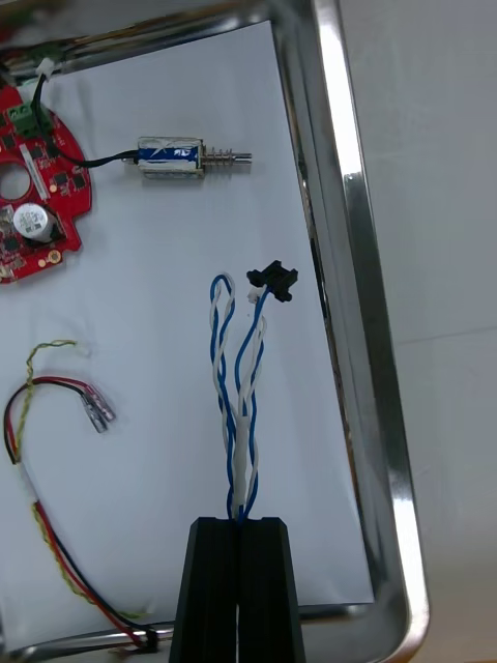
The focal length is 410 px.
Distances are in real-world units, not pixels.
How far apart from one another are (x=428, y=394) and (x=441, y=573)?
103 millimetres

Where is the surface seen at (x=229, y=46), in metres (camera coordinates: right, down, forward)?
(-0.005, -0.135, 0.192)

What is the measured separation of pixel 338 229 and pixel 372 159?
0.156 ft

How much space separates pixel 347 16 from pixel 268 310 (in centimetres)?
14.4

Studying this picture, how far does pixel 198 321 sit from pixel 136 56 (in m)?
0.132

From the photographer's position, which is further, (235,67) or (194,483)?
(194,483)

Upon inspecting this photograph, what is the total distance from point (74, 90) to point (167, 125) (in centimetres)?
4.9

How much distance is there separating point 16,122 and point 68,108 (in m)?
0.026

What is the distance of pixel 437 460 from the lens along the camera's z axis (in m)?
0.215

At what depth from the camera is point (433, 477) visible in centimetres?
21.6

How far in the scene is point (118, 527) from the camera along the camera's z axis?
22.5cm

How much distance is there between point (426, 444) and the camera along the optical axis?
8.41 inches

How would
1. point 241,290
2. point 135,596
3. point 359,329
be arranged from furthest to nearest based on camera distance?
point 135,596 > point 241,290 > point 359,329

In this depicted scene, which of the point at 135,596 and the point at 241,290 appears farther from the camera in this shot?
the point at 135,596

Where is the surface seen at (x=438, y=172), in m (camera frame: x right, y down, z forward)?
(0.096, -0.077, 0.197)

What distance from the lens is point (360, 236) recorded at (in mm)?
172

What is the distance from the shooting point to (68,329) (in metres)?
0.213

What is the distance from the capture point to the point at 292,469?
0.709 feet

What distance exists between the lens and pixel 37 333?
214mm

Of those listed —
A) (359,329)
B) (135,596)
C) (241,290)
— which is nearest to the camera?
(359,329)

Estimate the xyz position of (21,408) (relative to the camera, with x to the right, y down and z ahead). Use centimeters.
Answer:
(-11.8, 4.2, 22.0)

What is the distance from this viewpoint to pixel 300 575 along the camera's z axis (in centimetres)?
22.2

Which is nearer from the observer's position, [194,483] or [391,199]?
[391,199]
